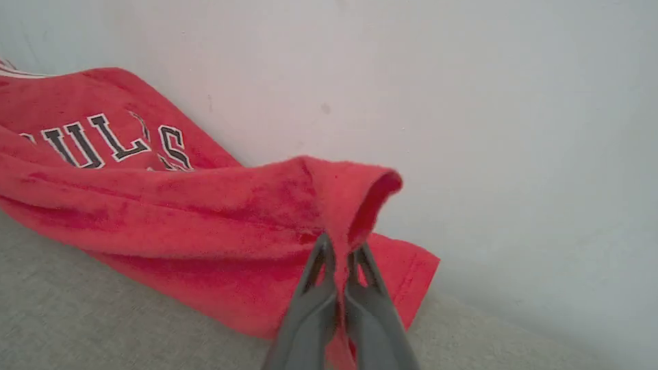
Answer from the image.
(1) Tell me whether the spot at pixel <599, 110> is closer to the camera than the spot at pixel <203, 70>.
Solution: Yes
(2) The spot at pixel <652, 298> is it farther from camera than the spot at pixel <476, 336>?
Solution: Yes
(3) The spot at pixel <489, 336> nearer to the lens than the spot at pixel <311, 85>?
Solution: Yes
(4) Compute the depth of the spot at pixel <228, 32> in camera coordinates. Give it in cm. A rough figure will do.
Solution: 33 cm
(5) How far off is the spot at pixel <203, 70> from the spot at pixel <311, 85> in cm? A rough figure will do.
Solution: 12 cm
